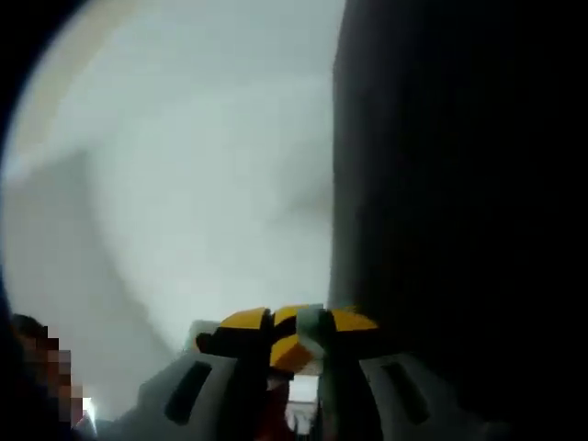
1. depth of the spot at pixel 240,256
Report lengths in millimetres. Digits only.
813
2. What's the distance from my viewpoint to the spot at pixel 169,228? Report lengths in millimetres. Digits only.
799
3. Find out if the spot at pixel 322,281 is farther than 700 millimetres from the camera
Yes
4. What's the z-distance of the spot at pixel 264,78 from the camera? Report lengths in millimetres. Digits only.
495
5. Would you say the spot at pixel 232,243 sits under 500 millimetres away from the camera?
No
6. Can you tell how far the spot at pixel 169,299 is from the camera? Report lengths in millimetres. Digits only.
1069
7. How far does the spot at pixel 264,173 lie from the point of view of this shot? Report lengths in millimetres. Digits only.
645
